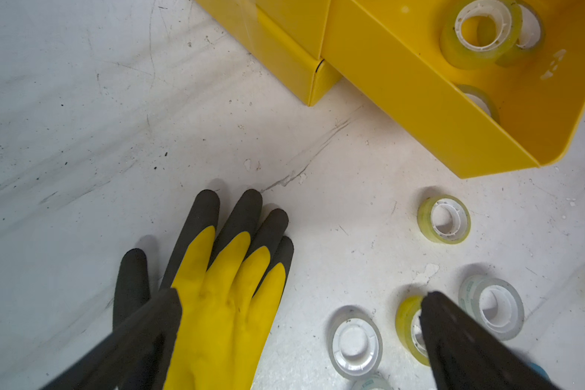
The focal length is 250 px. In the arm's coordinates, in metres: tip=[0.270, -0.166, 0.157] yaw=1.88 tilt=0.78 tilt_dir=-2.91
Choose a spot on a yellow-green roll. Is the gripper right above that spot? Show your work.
Yellow-green roll: pixel (406, 325)
Going straight down, the gripper lands at: (292, 272)
Error right in the picture ≈ 0.096 m
Error up in the picture ≈ -0.038 m
Picture right, in the arm's axes = (cos(yaw), sin(yaw)) = (cos(1.88), sin(1.88)) = (-0.304, 0.953)
Picture up, in the arm's axes = (-sin(yaw), cos(yaw)) = (-0.953, -0.304)
Move = error right × picture right + error up × picture up = 0.096 × (-0.304, 0.953) + (-0.038) × (-0.953, -0.304) = (0.007, 0.103) m
New position = tip + move = (0.270, -0.166) + (0.007, 0.103) = (0.277, -0.063) m
Length of the move = √(0.007² + 0.103²) = 0.103 m
Lined up (within 0.02 m)? 0.103 ≥ 0.02, so no
